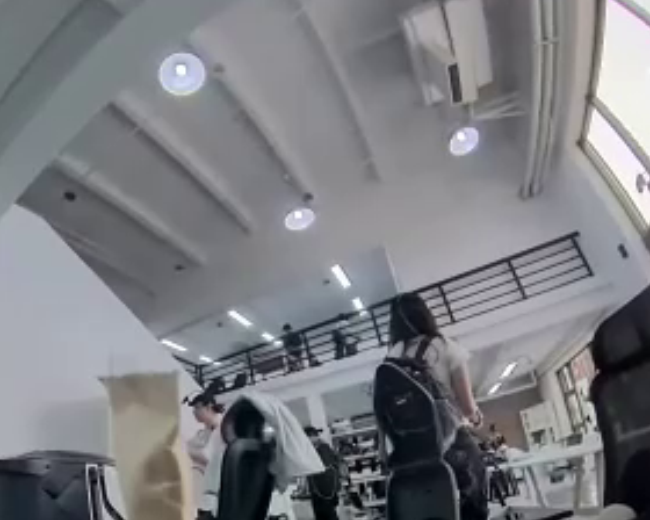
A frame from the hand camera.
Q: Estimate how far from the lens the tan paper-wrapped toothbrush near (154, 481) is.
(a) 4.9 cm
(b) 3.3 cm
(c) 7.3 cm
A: (c)
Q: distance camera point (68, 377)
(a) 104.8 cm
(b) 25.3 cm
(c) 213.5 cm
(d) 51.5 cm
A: (c)
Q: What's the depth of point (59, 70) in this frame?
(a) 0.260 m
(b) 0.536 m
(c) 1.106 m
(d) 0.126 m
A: (c)
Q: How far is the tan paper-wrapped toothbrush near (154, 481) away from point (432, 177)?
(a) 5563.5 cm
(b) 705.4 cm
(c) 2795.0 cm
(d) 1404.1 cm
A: (b)
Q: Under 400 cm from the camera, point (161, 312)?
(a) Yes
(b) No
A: (b)
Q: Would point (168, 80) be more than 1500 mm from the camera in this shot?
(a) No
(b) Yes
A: (b)
